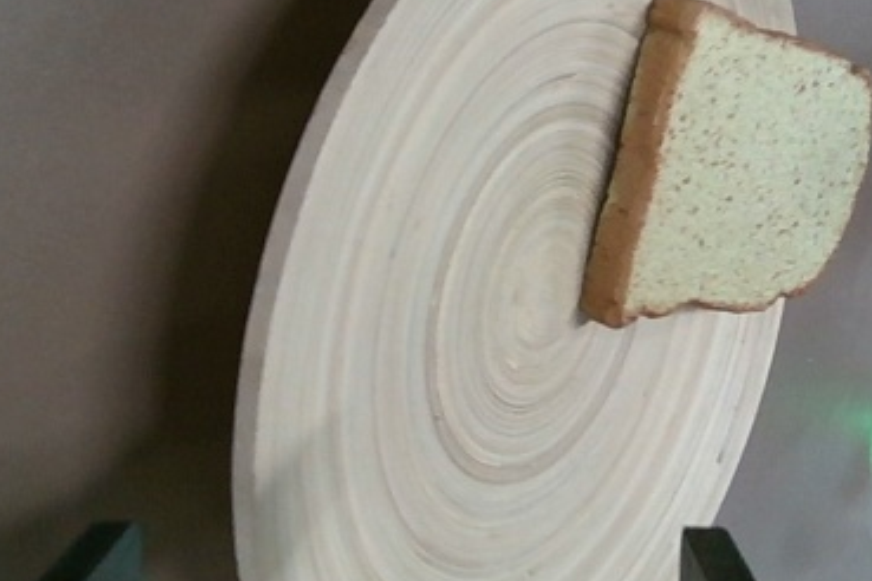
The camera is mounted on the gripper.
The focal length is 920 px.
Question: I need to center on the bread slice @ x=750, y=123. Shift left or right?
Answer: right

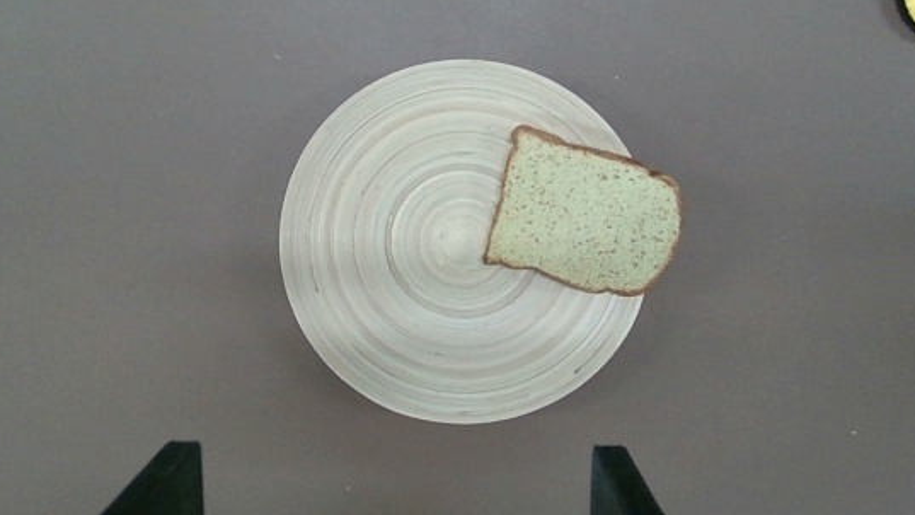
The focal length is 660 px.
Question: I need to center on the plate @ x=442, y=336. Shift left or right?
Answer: right

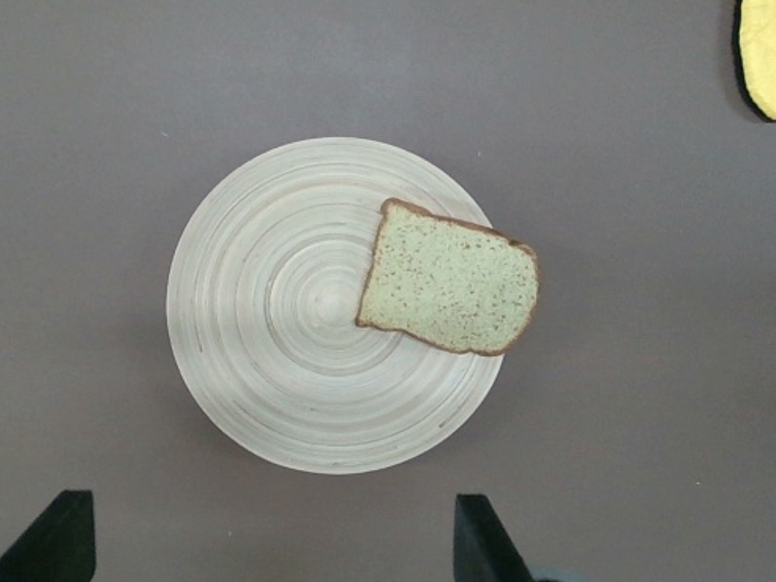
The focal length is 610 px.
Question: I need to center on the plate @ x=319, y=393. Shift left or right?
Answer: right

